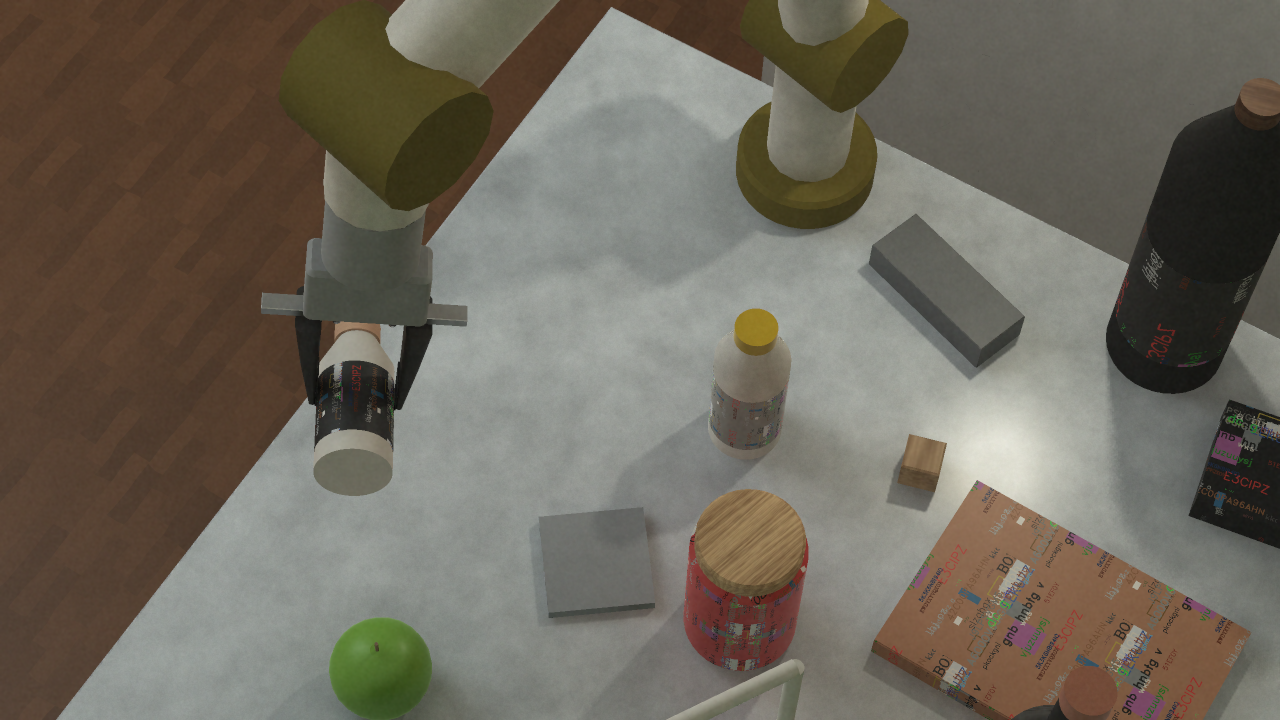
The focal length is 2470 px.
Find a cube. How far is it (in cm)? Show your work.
Pixel: (922, 463)
Edges: (915, 487), (928, 439)
Apparent size = √((928 − 915)² + (487 − 439)²) = 50 px
Real size ≈ 3.6 cm
Distance from the camera = focal length × real size / apparent size = 2470 × 3.6 / 50 = 177.8 cm
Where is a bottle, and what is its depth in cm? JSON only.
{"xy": [1201, 246], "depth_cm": 165.8}
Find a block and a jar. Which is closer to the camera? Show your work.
Block: at (946, 290), depth ≈ 183.4 cm
Jar: at (745, 579), depth ≈ 159.4 cm
Comparison: 159.4 < 183.4
Closer: jar
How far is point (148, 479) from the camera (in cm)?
247.8
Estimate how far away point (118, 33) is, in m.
2.756
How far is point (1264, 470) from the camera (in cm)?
176.3
